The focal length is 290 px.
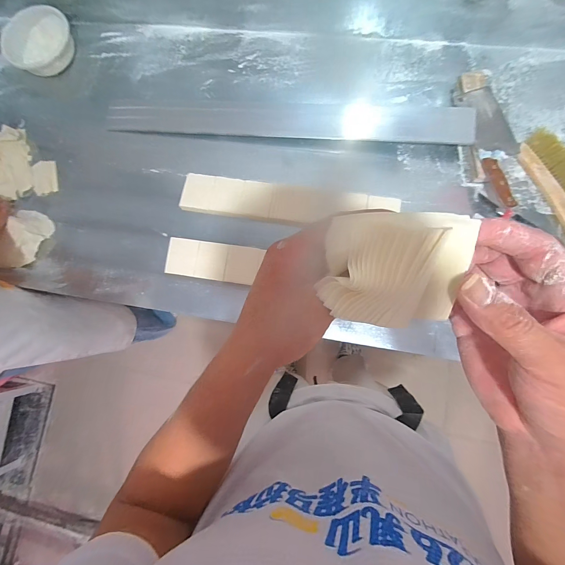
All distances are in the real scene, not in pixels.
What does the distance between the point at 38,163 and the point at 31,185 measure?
0.066 metres

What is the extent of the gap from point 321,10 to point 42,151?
0.881 metres

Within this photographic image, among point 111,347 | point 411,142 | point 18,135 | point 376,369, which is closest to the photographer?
point 411,142

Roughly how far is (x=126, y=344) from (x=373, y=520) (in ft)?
3.711

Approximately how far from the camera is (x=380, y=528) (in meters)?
0.213

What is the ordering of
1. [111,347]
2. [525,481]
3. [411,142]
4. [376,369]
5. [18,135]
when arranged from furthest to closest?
1. [376,369]
2. [111,347]
3. [18,135]
4. [411,142]
5. [525,481]

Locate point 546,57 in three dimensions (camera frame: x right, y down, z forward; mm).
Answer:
(688, -587, 764)

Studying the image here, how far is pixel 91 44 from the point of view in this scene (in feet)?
2.822

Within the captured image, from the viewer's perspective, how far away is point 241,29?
810 mm

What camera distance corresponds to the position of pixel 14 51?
83.1cm

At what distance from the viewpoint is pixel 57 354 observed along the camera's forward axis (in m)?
0.821

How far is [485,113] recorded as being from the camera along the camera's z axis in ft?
2.323

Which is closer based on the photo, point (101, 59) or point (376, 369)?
point (101, 59)

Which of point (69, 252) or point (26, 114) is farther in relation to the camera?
point (26, 114)

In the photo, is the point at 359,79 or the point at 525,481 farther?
the point at 359,79

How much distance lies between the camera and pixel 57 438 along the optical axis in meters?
1.514

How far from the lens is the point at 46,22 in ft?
2.713

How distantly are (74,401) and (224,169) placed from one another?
1635mm

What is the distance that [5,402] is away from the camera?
4.601 feet

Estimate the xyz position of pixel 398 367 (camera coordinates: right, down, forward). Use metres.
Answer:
(0.526, 0.385, 1.322)

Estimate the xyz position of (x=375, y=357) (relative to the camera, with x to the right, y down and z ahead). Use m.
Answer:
(0.440, 0.358, 1.382)

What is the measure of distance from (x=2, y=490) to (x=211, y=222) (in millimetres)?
1915

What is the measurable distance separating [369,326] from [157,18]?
1057mm
